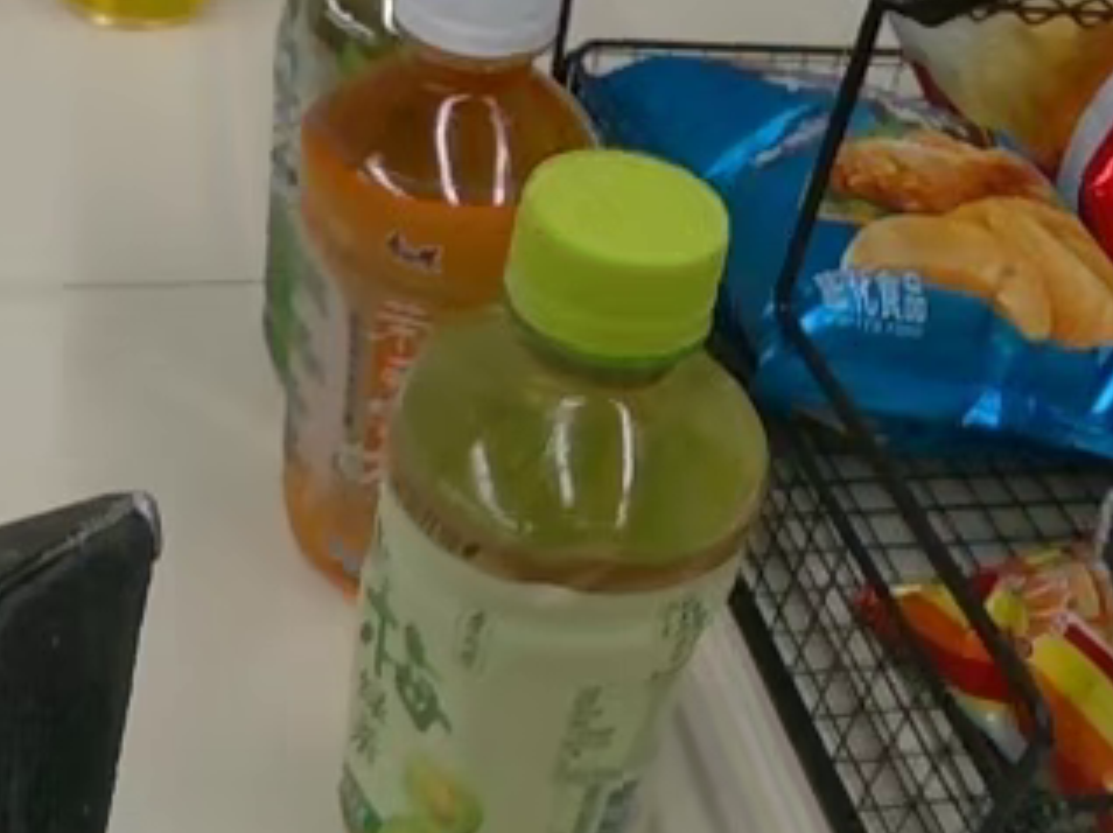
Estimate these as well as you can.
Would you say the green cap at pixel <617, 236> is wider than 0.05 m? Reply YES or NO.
NO
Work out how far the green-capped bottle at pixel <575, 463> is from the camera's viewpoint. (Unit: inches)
approx. 7.9 in
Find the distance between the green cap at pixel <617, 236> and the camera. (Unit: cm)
approx. 19.1 cm
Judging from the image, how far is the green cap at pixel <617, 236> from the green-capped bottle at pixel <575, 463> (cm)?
approx. 3.4 cm
